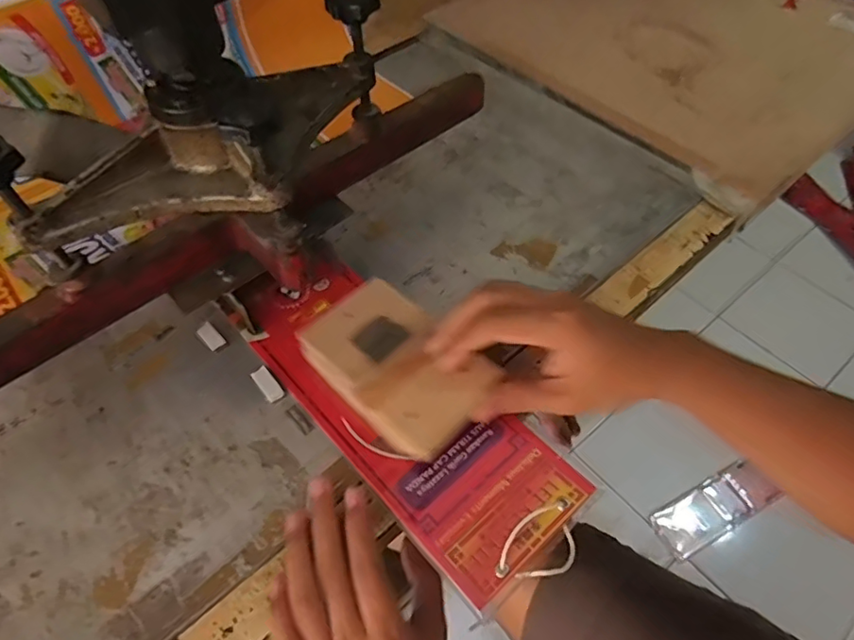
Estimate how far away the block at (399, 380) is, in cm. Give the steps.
Endpoints: (336, 303), (466, 426)
True size ~ 12.7 cm
Size in pixels = sqrt((466 - 336)**2 + (426 - 303)**2) = 179 px
Focal length ~ 560 px
Distance = focal length * true size / size in pixels = 560 * 12.7 / 179 = 39.7 cm
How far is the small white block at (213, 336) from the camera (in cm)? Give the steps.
Endpoints: (200, 325), (221, 348)
True size ~ 2.4 cm
Size in pixels = sqrt((221 - 200)**2 + (348 - 325)**2) = 31 px
Distance = focal length * true size / size in pixels = 560 * 2.4 / 31 = 43.4 cm
